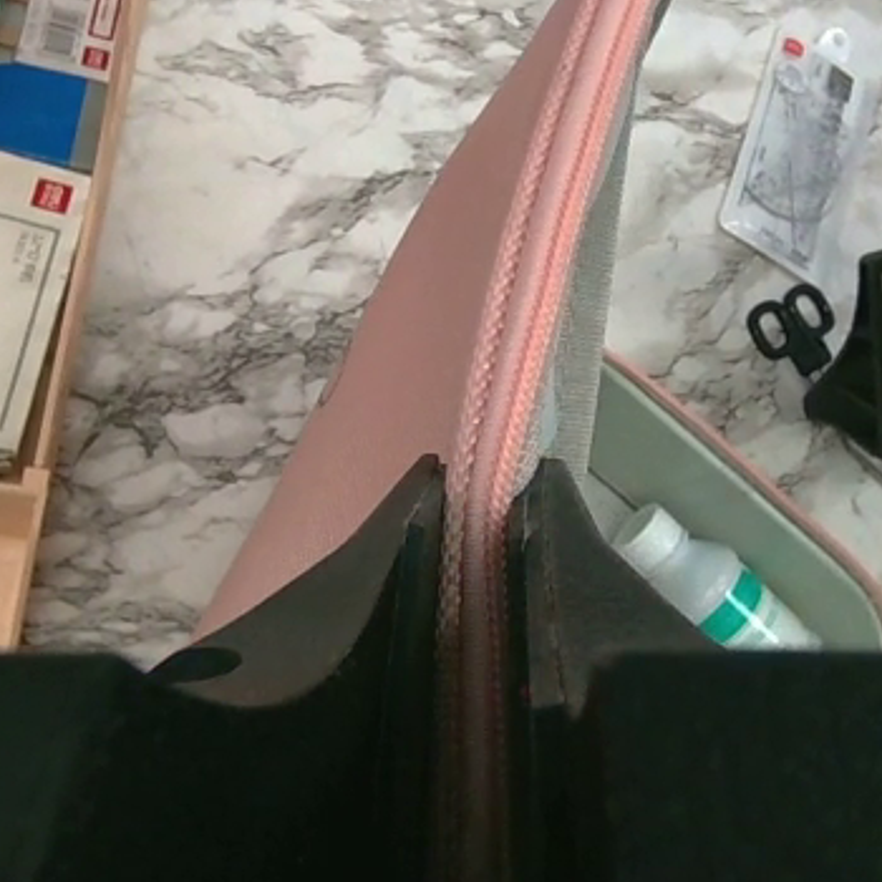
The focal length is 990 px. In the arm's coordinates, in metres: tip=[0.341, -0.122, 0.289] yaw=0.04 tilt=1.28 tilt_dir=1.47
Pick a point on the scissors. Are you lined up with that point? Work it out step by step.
Scissors: pixel (790, 328)
Going straight down, the gripper lands at: (485, 478)
Offset right in the picture ≈ 0.298 m
Offset up in the picture ≈ 0.179 m
Picture right, in the arm's axes = (cos(yaw), sin(yaw)) = (cos(0.04), sin(0.04)) = (0.999, 0.040)
Picture up, in the arm's axes = (-sin(yaw), cos(yaw)) = (-0.040, 0.999)
Move = offset right * picture right + offset up * picture up = 0.298 * (0.999, 0.040) + 0.179 * (-0.040, 0.999) = (0.291, 0.191) m
New position = tip + move = (0.341, -0.122) + (0.291, 0.191) = (0.632, 0.069) m
Distance to move = sqrt(0.291^2 + 0.191^2) = 0.348 m
Lined up (within 0.02 m)? 0.348 >= 0.02, so no
